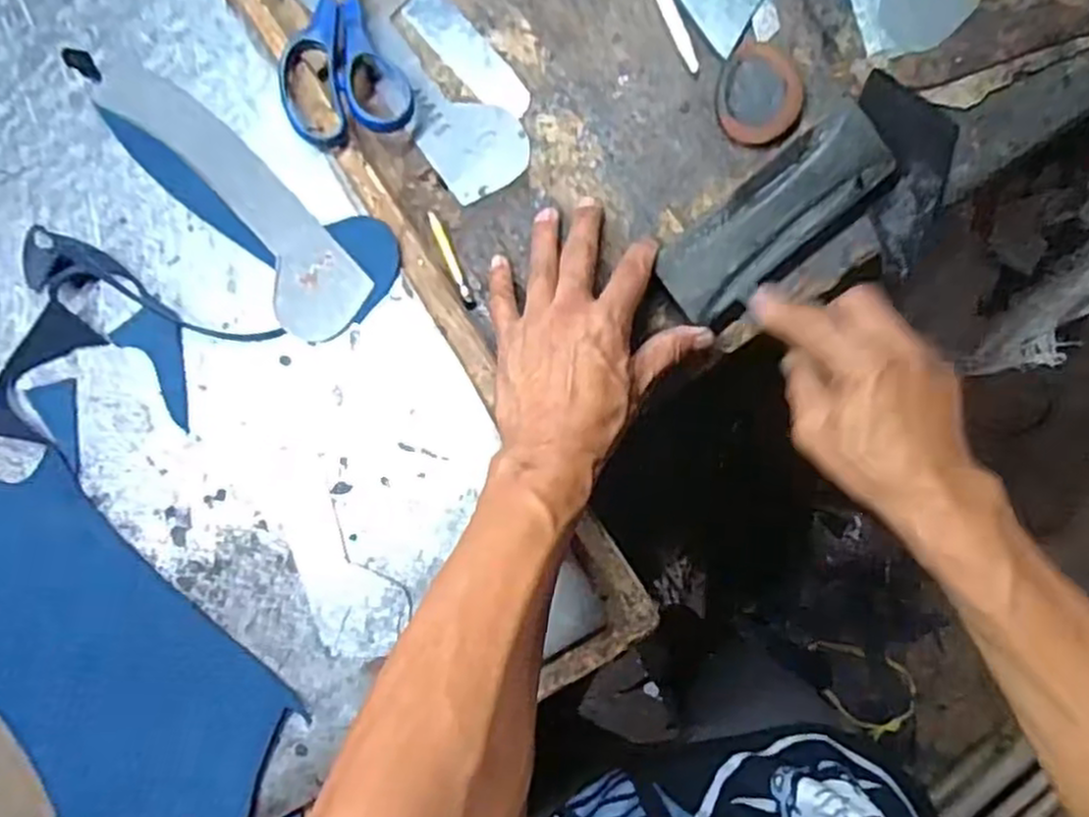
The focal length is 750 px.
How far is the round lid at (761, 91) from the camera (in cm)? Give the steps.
Edges: (753, 39), (753, 149)
Physical size parallel to the image plane ~ 6.5 cm
Size in pixels = 149 - 39 = 110 px
Distance = focal length * physical size / size in pixels = 750 * 6.5 / 110 = 44.3 cm
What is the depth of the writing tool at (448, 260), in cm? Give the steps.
Edges: (430, 211), (471, 307)
Physical size parallel to the image plane ~ 6.4 cm
Size in pixels = sqrt((471 - 430)**2 + (307 - 211)**2) = 104 px
Distance = focal length * physical size / size in pixels = 750 * 6.4 / 104 = 46.2 cm
